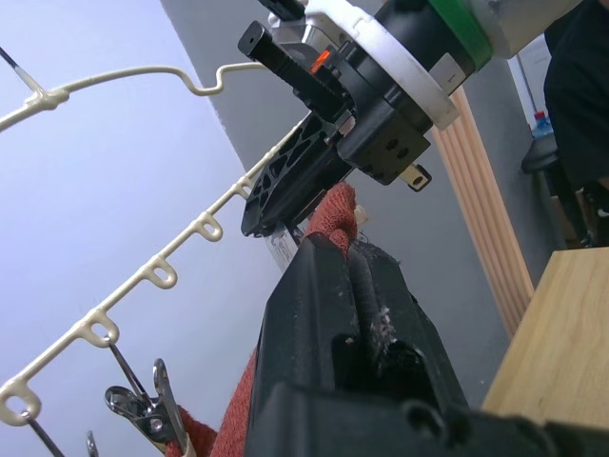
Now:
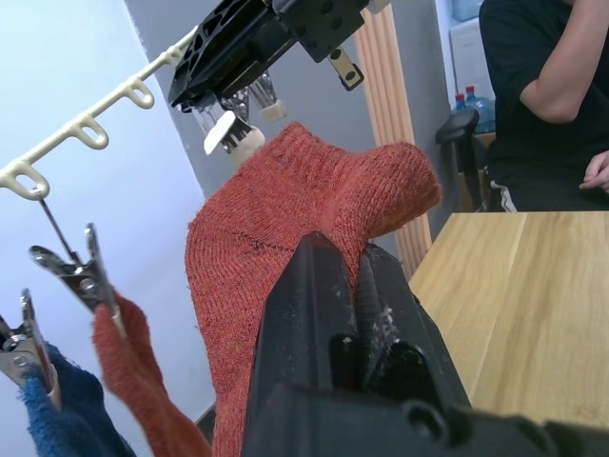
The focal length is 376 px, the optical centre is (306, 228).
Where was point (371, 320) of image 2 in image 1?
on the gripper
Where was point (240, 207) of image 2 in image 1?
hidden
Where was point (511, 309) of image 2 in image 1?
out of view
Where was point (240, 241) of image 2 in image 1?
hidden
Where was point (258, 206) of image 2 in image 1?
hidden
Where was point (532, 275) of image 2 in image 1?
out of view
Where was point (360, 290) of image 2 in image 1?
on the gripper
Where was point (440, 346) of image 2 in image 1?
on the gripper
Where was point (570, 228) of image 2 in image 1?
out of view
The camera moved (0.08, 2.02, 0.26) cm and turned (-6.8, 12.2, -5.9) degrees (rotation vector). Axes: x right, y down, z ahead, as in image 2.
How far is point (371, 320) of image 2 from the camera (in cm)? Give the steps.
Same point in image 1: it moves with the camera, so can't triangulate
Estimated depth ≈ 6.8 cm
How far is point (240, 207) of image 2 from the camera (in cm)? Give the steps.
Same point in image 1: hidden, so can't triangulate
Estimated depth ≈ 12.0 cm
